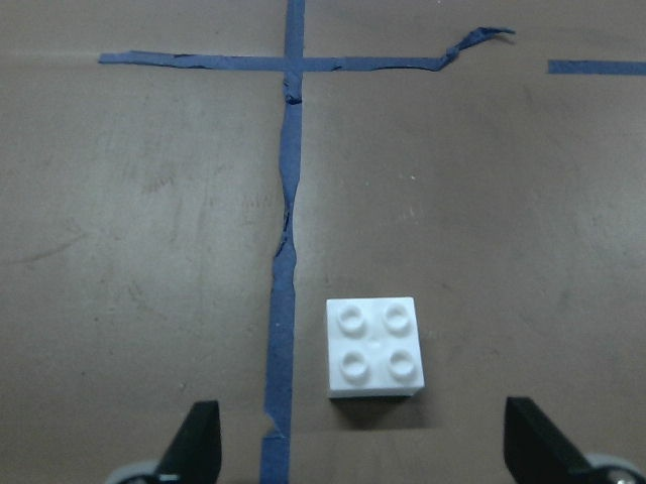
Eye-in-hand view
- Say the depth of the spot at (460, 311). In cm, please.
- approximately 18.8cm
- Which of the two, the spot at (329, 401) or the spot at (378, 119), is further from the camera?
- the spot at (378, 119)
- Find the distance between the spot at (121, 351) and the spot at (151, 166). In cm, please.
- approximately 8.6cm
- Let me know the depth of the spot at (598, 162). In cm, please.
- approximately 22.2cm
